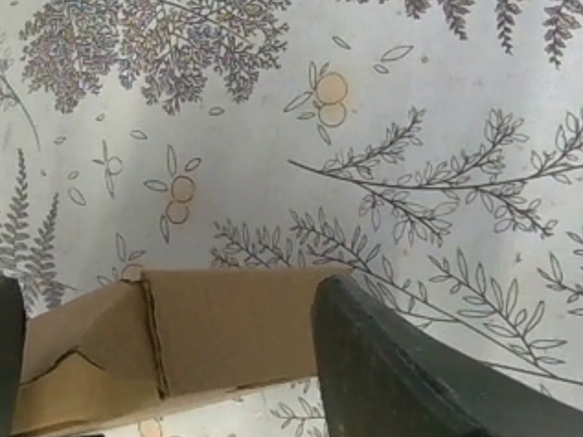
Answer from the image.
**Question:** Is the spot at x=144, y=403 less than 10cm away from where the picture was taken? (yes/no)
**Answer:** No

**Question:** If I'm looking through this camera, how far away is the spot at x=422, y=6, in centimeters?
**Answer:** 23.0

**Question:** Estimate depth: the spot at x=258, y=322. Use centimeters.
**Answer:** 18.6

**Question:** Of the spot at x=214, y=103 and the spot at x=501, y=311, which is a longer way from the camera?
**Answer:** spot at x=214, y=103

